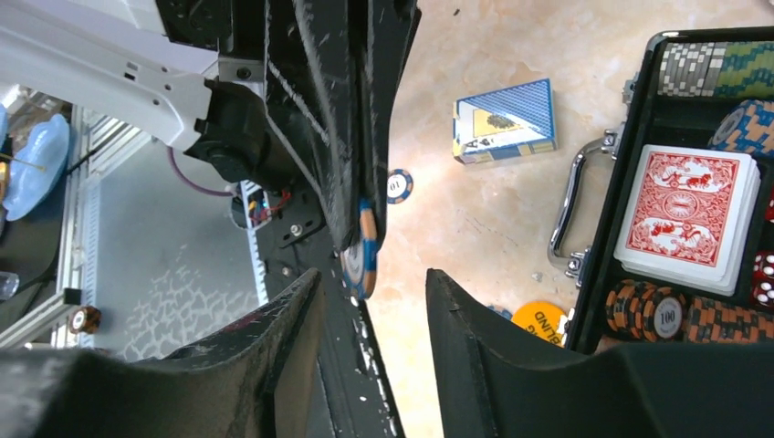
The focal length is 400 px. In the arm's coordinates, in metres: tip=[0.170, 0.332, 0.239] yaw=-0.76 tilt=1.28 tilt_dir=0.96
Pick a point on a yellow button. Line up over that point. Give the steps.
Yellow button: pixel (538, 317)
Where the gripper would land: (376, 276)
Error right in the image ≈ 0.034 m
Error up in the image ≈ 0.010 m (measured parallel to the ground, though from here the point appears below the landing spot)
Image right, in the arm's axes = (cos(yaw), sin(yaw)) = (cos(-0.76), sin(-0.76)) = (0.725, -0.689)
Image up, in the arm's axes = (-sin(yaw), cos(yaw)) = (0.689, 0.725)
Move = error right × image right + error up × image up = 0.034 × (0.725, -0.689) + 0.010 × (0.689, 0.725) = (0.032, -0.016) m
Target = tip + move = (0.170, 0.332) + (0.032, -0.016) = (0.202, 0.316) m
Length of the move = √(0.032² + (-0.016)²) = 0.036 m
Lined up before the move (within 0.02 m)? 0.036 ≥ 0.02, so no
